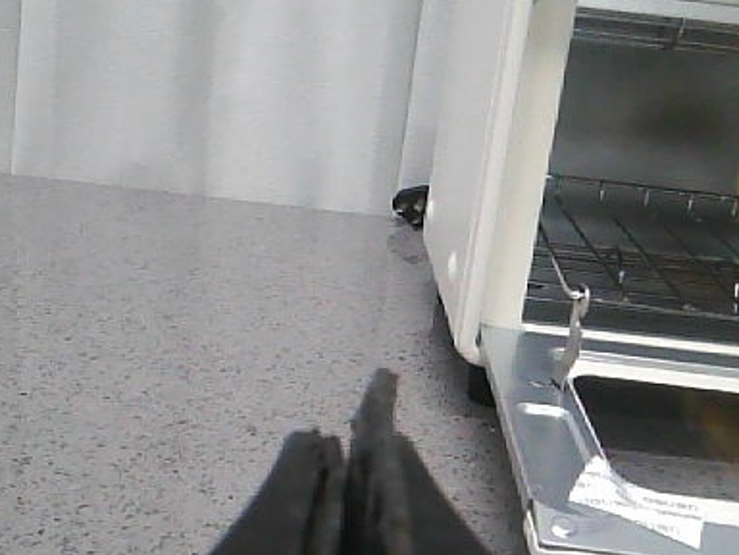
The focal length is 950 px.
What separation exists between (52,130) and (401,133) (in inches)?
11.04

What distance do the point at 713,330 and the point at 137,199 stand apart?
0.470m

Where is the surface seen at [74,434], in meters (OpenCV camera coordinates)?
(-0.115, 0.061, 0.367)

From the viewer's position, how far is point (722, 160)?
61.9 centimetres

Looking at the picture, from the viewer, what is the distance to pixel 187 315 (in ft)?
1.683

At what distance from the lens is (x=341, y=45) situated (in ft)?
2.469

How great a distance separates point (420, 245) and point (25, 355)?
1.139ft

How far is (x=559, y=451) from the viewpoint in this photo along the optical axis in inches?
12.40

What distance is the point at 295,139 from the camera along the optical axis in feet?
2.544

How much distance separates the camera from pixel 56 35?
29.22 inches

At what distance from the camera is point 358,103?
0.767 metres

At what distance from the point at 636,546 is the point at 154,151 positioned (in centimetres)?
58.9

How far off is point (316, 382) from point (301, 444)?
0.321 meters

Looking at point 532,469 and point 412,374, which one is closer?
point 532,469

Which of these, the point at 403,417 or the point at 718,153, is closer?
the point at 403,417

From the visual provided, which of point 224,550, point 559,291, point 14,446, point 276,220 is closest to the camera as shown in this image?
point 224,550

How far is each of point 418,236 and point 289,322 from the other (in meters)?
0.249

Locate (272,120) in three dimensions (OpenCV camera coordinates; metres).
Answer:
(-0.079, -0.127, 0.770)

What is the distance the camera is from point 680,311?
45.2 cm

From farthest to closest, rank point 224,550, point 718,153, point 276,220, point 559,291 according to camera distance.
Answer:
point 276,220 > point 718,153 > point 559,291 > point 224,550

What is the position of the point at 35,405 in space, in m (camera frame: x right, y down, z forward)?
(-0.136, 0.052, 0.386)

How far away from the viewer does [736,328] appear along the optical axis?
446 millimetres

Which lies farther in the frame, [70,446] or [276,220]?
[276,220]
